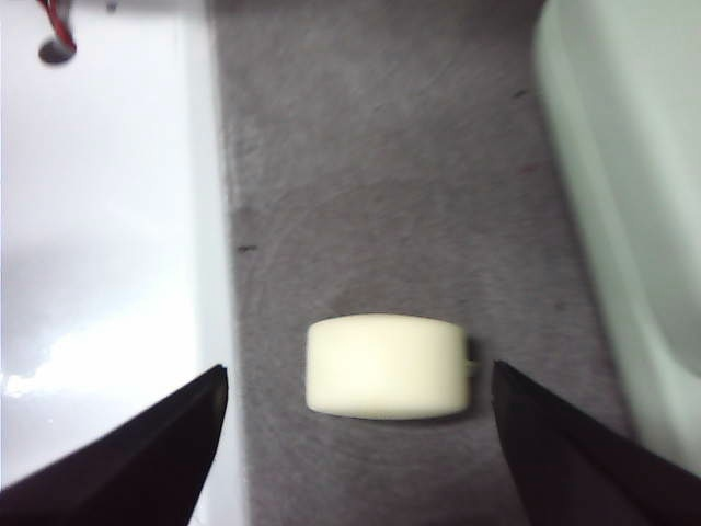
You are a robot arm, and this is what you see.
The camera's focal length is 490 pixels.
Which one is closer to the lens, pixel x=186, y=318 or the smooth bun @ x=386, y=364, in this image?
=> The smooth bun @ x=386, y=364
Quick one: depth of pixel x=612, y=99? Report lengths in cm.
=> 16.0 cm
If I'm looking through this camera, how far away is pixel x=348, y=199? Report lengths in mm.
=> 229 mm
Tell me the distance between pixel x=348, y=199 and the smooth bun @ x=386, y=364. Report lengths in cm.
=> 8.8 cm
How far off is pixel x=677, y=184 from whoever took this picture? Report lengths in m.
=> 0.140 m
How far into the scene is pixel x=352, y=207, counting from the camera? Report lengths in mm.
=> 227 mm
